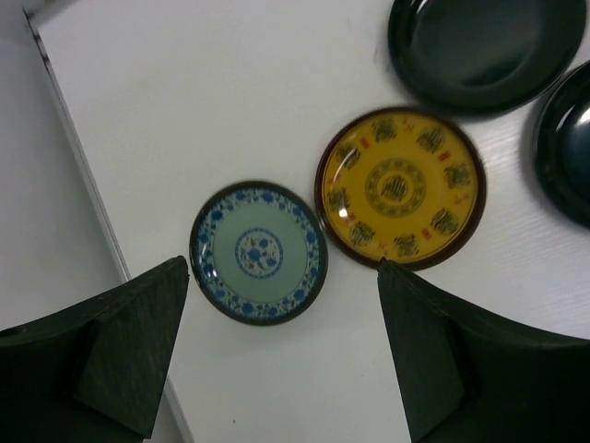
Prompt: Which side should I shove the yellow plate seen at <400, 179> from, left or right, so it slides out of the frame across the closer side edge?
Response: left

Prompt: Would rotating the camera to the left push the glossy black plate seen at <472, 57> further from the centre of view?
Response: yes

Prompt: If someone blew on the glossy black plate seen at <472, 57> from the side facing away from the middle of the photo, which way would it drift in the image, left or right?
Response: left

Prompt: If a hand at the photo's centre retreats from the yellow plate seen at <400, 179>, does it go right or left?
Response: left

